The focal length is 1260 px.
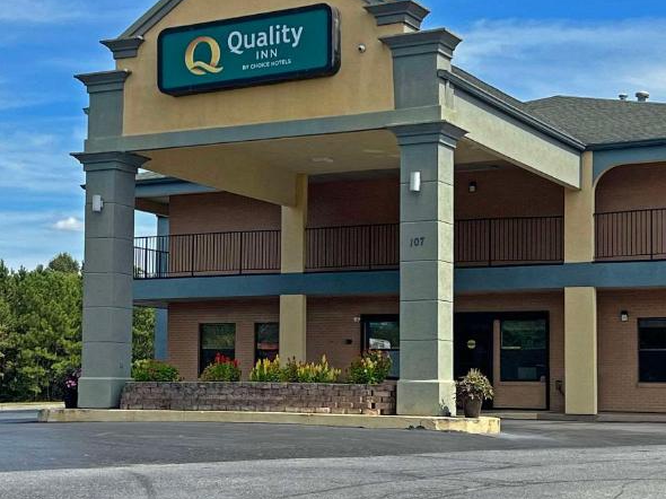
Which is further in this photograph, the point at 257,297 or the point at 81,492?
the point at 257,297

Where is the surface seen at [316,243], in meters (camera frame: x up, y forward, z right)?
(0.18, 35.66, -0.47)

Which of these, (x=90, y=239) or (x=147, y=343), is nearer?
(x=90, y=239)

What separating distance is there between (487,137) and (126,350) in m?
8.97

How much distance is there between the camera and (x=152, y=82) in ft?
89.0

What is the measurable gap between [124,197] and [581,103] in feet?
51.4

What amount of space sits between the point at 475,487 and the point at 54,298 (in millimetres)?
50836

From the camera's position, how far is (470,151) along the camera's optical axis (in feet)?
93.3

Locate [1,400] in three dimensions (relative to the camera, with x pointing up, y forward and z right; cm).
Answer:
(-745, 6126, -1637)

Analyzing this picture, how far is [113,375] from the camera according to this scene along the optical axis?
87.9 feet

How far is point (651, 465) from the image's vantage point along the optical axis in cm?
1550

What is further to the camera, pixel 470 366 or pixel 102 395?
pixel 470 366

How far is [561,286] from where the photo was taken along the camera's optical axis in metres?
31.0

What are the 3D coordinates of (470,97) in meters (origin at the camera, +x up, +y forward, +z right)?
(3.06, 25.56, 2.75)

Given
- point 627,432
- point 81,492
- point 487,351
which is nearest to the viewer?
point 81,492

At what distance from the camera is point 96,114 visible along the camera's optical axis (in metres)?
27.6

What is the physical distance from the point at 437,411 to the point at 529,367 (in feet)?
33.3

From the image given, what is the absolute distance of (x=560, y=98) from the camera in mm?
38253

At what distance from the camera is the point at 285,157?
30725 millimetres

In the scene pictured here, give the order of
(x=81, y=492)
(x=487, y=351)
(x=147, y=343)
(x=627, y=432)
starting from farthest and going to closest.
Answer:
1. (x=147, y=343)
2. (x=487, y=351)
3. (x=627, y=432)
4. (x=81, y=492)

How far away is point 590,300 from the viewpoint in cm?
3077

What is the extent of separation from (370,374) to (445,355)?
1543 mm

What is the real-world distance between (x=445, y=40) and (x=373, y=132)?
8.90ft
